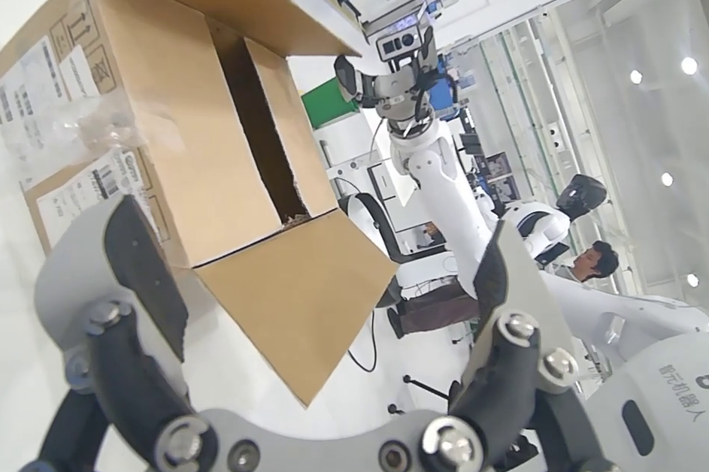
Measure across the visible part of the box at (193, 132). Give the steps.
True span ≈ 45.7 cm
Opposite edges: (27, 22), (392, 263)
Span in pixels = √((392 − 27)² + (263 − 22)²) = 437 px
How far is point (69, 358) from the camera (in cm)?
8.1
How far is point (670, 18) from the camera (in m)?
3.96
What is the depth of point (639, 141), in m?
4.98
